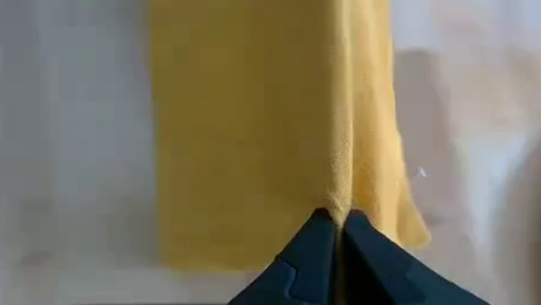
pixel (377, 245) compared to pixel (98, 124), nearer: Pixel (377, 245)
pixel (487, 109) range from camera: 8.9 inches
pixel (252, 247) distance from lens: 6.8 inches
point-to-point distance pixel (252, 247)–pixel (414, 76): 5.3 inches
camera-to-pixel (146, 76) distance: 7.1 inches
